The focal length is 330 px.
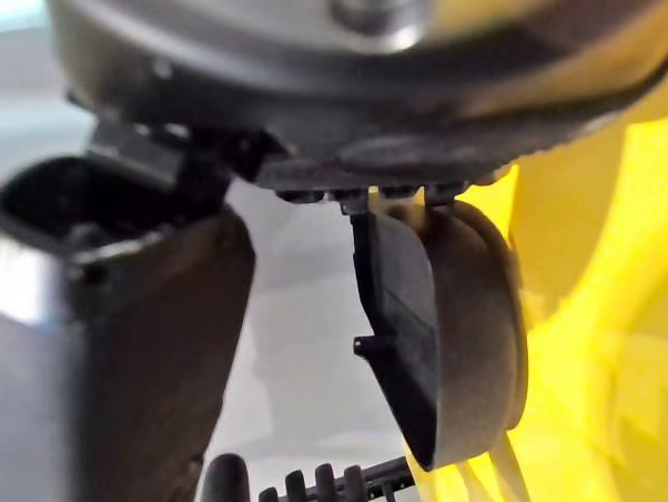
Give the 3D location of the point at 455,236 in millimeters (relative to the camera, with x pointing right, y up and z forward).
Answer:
(49, 6, 134)

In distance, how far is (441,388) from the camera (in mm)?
123

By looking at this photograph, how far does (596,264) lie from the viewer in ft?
0.355

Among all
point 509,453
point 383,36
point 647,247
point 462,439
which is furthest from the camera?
point 509,453

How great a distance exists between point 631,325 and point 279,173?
113 millimetres

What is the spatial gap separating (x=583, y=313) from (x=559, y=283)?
0.013 meters

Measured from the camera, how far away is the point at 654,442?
0.099 m

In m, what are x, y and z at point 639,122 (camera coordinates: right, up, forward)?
(0.080, 0.033, 0.087)

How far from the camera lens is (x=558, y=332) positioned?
0.423ft

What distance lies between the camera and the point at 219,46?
4.6 centimetres

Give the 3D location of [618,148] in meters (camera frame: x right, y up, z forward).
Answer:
(0.080, 0.029, 0.094)

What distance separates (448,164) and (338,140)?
0.025 m

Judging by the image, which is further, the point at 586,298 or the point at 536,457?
the point at 536,457

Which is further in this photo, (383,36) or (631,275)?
(631,275)

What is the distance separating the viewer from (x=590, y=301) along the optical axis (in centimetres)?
11.3

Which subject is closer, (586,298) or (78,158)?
(78,158)

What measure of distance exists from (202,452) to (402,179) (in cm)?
7.9

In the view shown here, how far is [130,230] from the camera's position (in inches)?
2.00

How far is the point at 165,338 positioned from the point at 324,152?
4.3cm

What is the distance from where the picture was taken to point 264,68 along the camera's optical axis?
0.048 metres

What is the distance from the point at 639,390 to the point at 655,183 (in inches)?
2.49

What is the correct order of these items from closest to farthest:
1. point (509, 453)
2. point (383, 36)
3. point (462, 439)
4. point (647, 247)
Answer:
point (383, 36) → point (647, 247) → point (462, 439) → point (509, 453)

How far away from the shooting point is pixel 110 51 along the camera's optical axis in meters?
0.048
